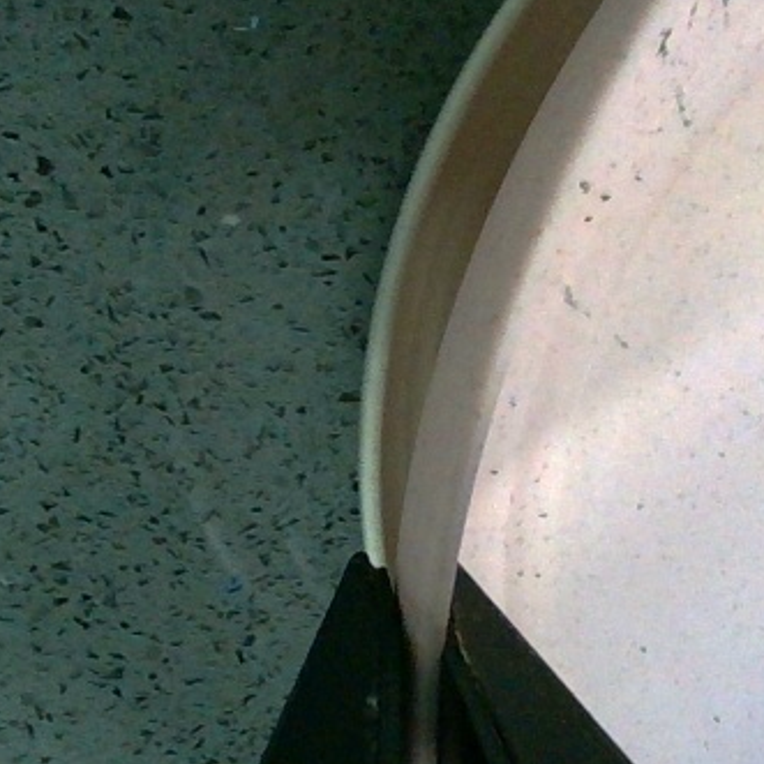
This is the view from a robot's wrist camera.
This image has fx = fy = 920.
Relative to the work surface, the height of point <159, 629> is 0 cm.
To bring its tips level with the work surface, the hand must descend 6 cm.
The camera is 15 cm above the work surface.
